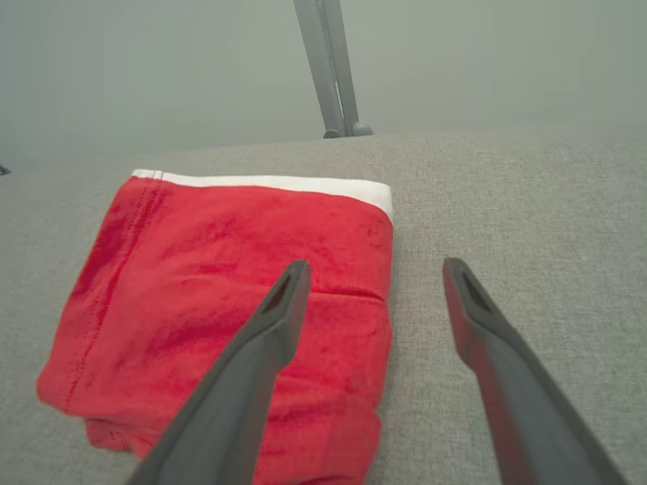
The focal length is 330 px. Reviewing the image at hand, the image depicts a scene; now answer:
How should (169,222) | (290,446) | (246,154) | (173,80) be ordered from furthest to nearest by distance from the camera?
(173,80) > (246,154) > (169,222) > (290,446)

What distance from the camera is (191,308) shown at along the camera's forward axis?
16.0 cm

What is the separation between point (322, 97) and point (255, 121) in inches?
5.94

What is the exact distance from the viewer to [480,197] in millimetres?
238

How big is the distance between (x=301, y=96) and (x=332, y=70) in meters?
0.085

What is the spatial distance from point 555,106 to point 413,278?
45.1 cm

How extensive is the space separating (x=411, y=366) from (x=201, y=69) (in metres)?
0.600

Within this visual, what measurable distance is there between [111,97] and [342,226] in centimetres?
68.2

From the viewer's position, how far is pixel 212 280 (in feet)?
0.555

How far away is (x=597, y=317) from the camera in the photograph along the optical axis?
15.7 cm

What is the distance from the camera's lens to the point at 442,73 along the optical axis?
47.3 centimetres

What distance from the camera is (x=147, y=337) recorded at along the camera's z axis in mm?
159

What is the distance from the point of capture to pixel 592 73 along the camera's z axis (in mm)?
414

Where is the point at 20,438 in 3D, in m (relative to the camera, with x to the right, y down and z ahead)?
(-0.163, 0.106, 0.188)

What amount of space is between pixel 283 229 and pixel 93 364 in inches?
4.18

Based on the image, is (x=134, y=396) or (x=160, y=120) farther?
(x=160, y=120)

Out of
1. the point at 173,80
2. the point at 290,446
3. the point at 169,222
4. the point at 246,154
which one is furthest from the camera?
the point at 173,80

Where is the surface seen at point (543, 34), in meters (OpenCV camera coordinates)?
(0.293, -0.280, 0.404)

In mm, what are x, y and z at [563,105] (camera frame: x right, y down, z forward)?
(357, -206, 452)

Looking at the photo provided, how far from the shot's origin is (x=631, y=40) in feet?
1.227

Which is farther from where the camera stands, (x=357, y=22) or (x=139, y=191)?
(x=357, y=22)

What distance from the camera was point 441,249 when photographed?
0.209 m

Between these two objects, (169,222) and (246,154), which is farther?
(246,154)
